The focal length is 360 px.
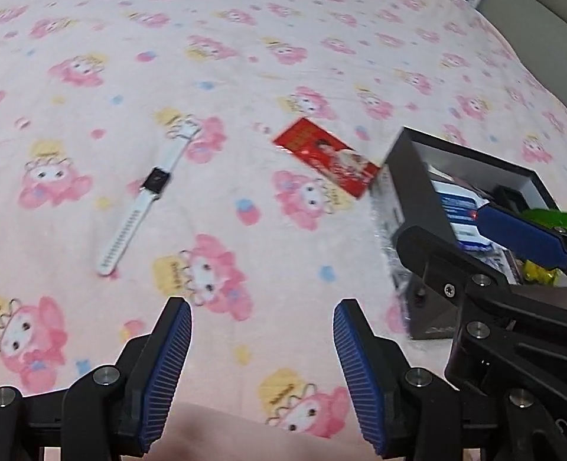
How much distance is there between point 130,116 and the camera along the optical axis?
16.67 inches

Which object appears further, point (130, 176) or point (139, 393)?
point (130, 176)

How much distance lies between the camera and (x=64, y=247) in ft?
0.980

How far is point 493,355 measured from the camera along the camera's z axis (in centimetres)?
7.9

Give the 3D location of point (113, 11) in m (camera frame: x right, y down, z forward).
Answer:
(-0.329, -0.429, 0.561)

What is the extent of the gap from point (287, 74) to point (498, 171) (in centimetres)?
38.8

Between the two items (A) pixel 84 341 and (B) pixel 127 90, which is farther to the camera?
(B) pixel 127 90

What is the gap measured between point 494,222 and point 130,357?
175 millimetres

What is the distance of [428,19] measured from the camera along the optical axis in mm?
978

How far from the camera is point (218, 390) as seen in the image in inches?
11.28

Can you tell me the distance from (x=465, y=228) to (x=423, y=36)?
77.4 cm

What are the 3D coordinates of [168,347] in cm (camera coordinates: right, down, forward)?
(-2.9, 3.1, 8.7)

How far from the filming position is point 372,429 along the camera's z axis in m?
0.068

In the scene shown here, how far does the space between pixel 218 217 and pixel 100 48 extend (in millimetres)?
375

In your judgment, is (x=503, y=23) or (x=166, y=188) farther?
(x=503, y=23)

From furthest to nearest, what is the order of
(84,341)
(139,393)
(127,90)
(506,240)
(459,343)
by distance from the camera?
(127,90) > (84,341) > (506,240) > (459,343) > (139,393)

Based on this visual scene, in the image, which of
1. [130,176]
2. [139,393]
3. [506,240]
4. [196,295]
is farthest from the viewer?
[130,176]

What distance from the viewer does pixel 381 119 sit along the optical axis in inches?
23.68

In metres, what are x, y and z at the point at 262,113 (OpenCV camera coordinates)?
(-0.029, -0.167, 0.503)

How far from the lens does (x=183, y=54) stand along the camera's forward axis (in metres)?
0.526

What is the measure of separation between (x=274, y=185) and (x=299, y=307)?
153 mm

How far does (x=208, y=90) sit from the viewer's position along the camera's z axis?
19.49 inches

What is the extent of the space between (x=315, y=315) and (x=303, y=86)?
0.397 meters
